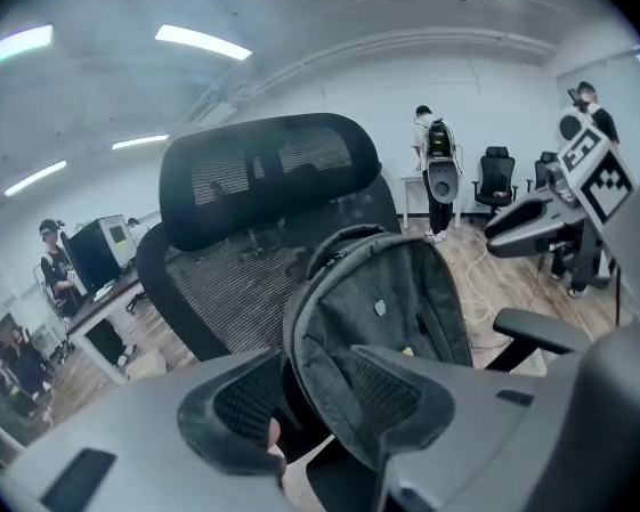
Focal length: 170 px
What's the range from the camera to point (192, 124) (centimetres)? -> 284.4cm
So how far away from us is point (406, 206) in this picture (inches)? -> 101.1in
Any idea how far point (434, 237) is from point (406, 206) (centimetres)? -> 89.8cm
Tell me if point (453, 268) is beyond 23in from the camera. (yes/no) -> yes
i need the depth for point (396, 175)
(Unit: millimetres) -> 2579mm
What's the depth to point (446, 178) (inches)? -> 58.7in
